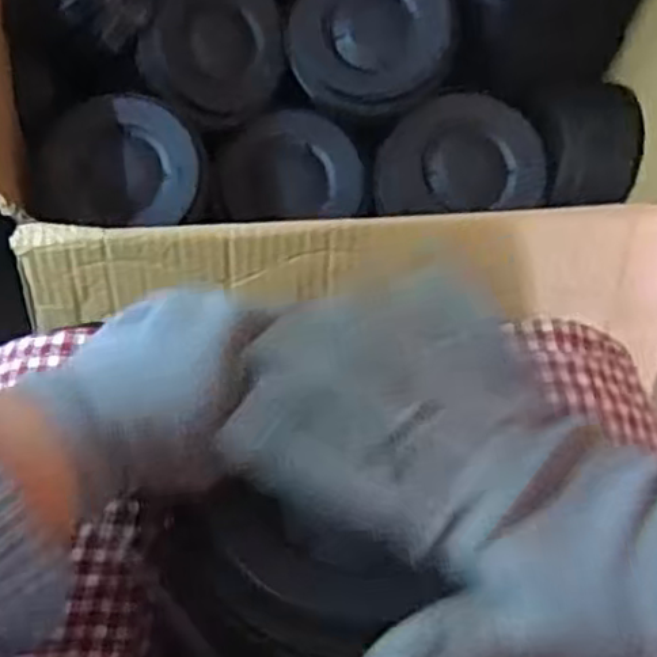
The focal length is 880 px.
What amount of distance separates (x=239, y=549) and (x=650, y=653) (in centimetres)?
13.2

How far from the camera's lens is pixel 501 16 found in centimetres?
69.9

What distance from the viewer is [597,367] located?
440 millimetres

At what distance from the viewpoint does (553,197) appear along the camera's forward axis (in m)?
0.700

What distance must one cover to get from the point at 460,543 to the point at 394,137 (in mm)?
450

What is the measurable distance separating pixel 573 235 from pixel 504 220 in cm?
4.5

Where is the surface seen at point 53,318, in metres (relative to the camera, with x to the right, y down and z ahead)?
(-0.184, -0.007, 0.565)

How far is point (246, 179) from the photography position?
27.33 inches

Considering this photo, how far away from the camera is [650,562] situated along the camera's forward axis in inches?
11.68

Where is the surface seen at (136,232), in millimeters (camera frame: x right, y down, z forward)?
(-120, -59, 536)

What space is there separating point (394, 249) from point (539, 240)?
0.086m

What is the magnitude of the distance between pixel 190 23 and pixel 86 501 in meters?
0.458

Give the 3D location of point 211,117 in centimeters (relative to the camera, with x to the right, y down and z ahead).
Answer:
(-9.2, -16.0, 67.4)

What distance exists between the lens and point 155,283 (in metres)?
0.554

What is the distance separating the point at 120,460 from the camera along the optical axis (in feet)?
0.980

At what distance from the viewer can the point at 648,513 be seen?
12.00 inches

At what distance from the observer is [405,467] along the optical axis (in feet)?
0.995

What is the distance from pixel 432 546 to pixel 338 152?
451 mm
